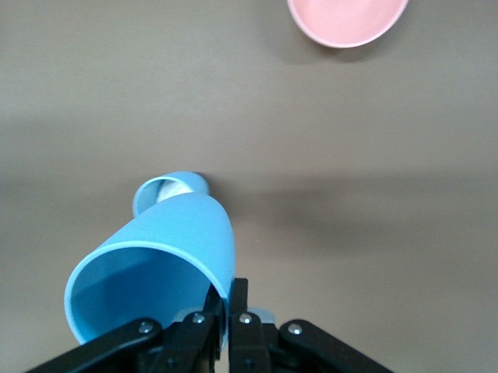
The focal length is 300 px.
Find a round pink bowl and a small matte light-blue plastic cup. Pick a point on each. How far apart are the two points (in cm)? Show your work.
Round pink bowl: pixel (338, 23), depth ~ 36.8 cm
Small matte light-blue plastic cup: pixel (154, 271), depth ~ 20.6 cm
Gap across the image ~ 31.2 cm
Depth gap = 36.8 - 20.6 = 16.2 cm
Distance = sqrt(gap across the image**2 + depth gap**2) = sqrt(31.2**2 + 16.2**2) = 35.2 cm
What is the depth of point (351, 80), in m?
0.400
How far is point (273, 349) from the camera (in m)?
0.107
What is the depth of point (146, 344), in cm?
10.4
